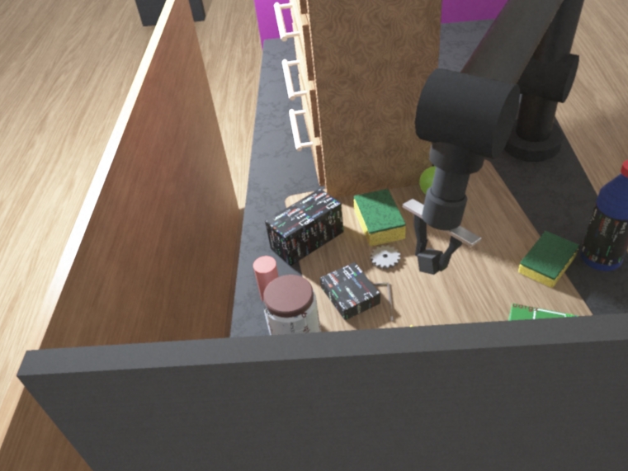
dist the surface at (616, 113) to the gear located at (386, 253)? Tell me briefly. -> Around 191.0cm.
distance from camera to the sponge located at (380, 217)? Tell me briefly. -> I'd estimate 112.3cm.
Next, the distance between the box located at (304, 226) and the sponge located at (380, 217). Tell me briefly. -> Estimated: 15.1cm.
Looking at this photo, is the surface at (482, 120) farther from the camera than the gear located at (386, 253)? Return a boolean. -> false
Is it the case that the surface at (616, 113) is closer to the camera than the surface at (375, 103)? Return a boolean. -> false
